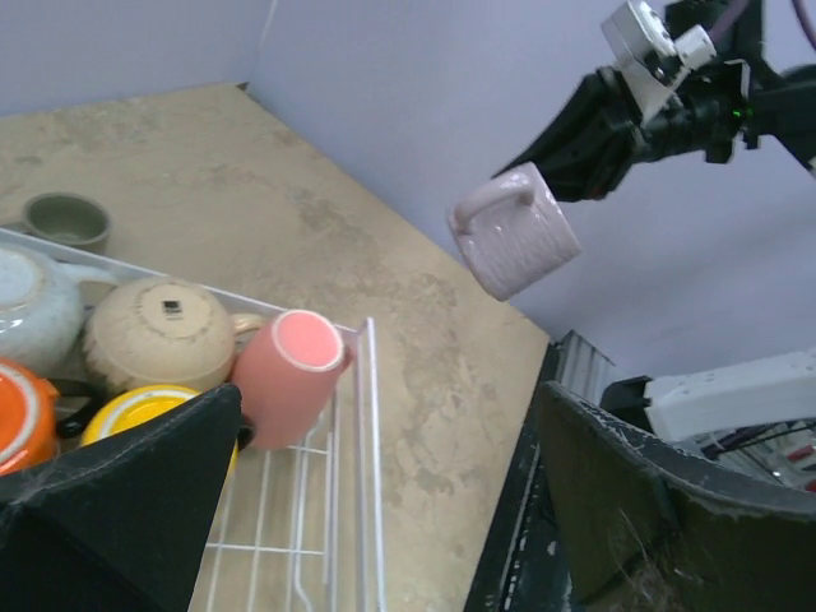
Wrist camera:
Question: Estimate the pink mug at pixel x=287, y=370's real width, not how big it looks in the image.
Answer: 0.073 m

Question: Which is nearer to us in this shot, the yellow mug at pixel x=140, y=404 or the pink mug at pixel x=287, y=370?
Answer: The yellow mug

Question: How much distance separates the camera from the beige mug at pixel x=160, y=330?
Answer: 0.325 m

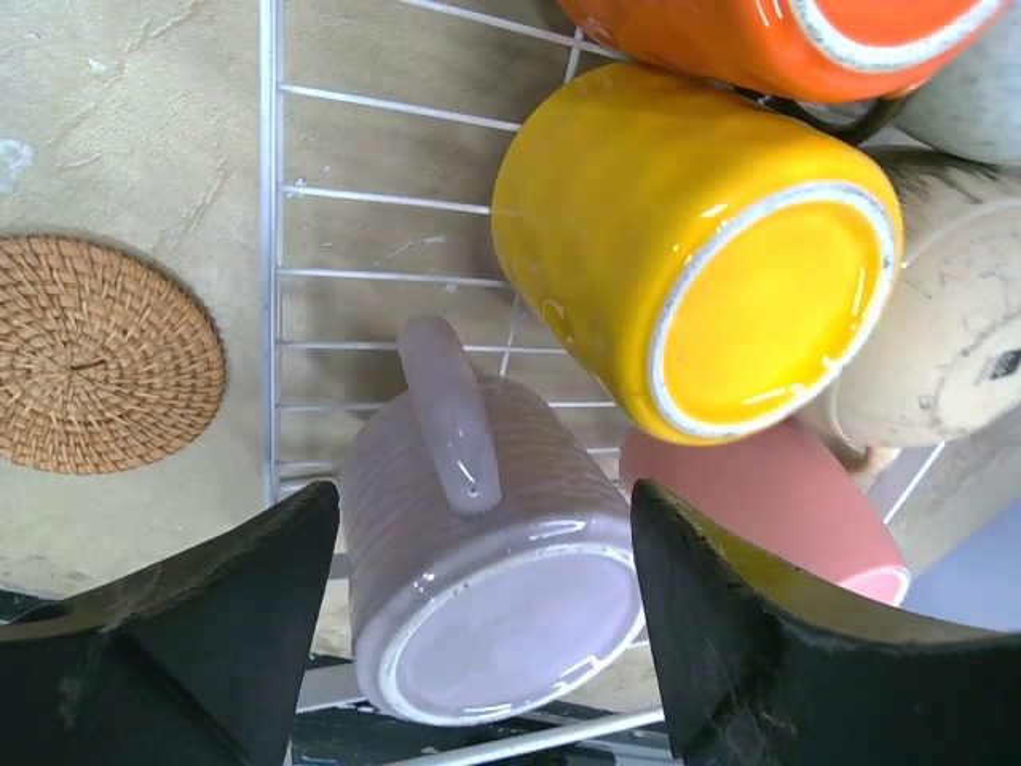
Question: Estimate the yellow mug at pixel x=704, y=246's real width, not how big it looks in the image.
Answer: 0.075 m

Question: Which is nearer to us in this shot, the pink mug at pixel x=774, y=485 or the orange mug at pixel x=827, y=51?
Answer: The orange mug

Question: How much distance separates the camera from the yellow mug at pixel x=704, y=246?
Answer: 0.129 m

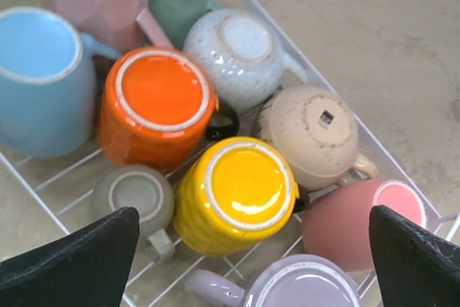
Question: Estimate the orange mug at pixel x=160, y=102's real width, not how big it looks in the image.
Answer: 0.109 m

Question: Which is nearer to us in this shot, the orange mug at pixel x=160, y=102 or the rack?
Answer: The orange mug

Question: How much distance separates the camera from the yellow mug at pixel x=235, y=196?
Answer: 0.287 m

